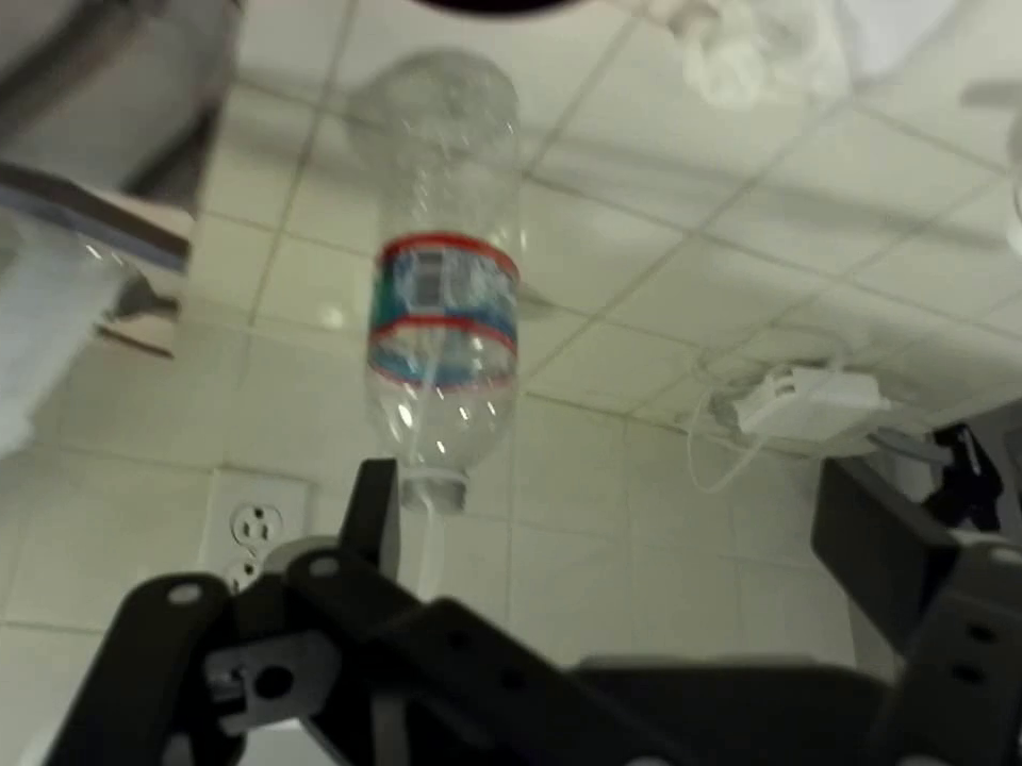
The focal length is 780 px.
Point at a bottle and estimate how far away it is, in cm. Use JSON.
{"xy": [434, 110], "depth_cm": 36.9}
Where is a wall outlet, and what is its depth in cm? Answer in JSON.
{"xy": [260, 503], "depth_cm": 54.3}
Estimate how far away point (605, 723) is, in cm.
7.5
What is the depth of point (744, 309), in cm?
53.0
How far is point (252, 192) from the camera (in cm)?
44.3
